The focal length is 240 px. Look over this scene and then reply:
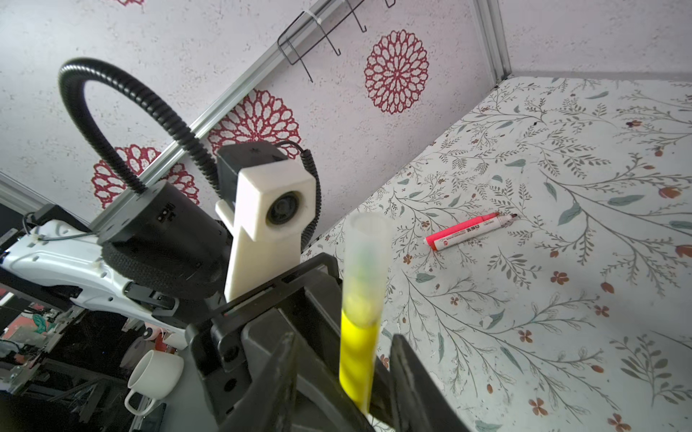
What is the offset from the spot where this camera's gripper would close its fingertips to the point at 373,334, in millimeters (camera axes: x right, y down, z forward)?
(12, -9, -8)

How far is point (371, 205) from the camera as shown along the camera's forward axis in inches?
23.92

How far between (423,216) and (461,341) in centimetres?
22.5

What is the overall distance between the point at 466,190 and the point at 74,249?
57.5 cm

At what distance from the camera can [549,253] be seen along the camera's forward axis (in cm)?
31.2

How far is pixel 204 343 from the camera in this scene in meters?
0.13

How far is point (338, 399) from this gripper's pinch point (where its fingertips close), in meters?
0.02

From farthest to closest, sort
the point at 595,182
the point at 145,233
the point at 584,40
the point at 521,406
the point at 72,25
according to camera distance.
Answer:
1. the point at 584,40
2. the point at 72,25
3. the point at 595,182
4. the point at 521,406
5. the point at 145,233

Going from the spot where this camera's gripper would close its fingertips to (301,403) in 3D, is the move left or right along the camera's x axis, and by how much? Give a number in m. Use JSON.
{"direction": "left", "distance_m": 0.019}

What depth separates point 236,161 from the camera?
0.11 metres

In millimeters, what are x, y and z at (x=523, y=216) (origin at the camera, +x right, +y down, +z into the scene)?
(270, 10, 361)

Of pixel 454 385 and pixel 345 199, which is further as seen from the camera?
pixel 345 199

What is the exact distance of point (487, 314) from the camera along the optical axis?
0.31 meters

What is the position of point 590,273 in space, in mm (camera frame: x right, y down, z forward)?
(283, 68, 276)

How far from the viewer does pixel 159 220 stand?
162mm

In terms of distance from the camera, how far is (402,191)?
0.57 meters

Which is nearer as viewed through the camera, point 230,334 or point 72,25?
point 230,334

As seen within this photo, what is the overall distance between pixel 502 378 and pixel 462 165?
1.180 ft

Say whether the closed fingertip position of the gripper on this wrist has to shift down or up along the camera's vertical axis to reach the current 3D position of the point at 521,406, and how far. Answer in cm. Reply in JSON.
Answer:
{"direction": "down", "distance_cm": 13.7}

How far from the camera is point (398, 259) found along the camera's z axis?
453 mm

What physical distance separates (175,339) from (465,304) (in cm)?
76.7

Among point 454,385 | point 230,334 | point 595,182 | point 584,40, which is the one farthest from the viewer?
point 584,40

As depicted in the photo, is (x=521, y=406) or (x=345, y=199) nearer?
(x=521, y=406)

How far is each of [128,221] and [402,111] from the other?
62.1cm

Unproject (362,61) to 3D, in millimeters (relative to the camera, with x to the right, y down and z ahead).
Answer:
(42, -323, 562)

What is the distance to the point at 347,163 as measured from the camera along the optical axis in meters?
0.66

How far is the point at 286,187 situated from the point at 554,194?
0.42 metres
